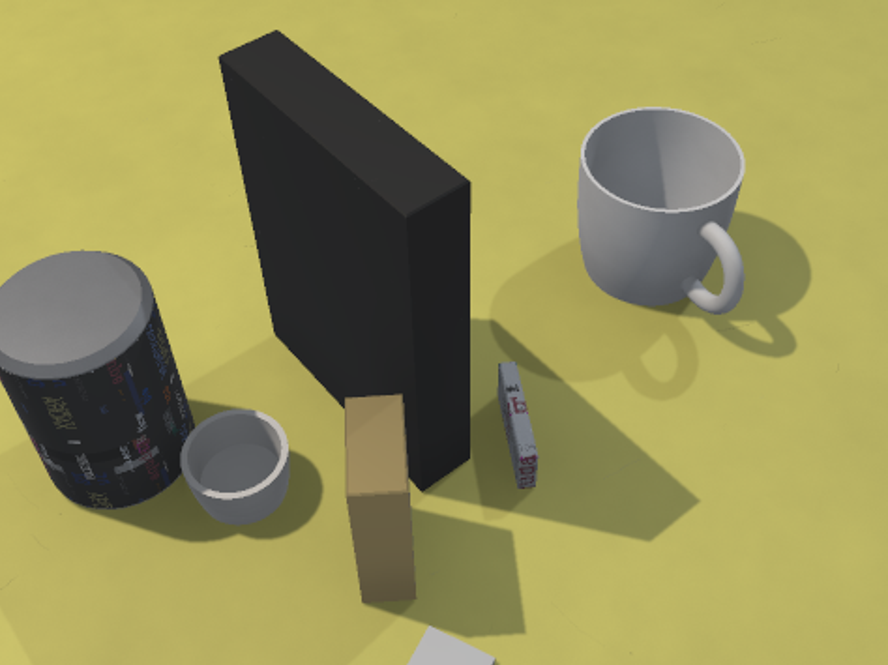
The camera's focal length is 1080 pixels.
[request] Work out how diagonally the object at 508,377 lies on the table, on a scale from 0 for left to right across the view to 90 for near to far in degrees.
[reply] 82
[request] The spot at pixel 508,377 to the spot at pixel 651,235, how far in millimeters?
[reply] 104
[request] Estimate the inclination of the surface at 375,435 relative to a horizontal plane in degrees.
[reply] 0
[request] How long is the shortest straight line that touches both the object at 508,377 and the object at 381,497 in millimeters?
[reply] 52
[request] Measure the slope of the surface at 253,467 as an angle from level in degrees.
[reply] 0
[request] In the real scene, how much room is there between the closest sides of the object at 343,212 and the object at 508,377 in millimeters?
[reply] 20
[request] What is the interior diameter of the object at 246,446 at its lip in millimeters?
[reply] 44
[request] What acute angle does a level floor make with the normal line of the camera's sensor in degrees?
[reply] 50
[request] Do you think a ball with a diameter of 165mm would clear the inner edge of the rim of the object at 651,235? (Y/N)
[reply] N
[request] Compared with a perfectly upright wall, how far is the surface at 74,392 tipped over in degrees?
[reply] 0
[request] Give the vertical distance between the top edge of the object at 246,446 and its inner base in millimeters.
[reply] 22
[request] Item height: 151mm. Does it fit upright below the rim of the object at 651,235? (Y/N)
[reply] N
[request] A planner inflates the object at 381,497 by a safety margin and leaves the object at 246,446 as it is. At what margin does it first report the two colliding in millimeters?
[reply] 34
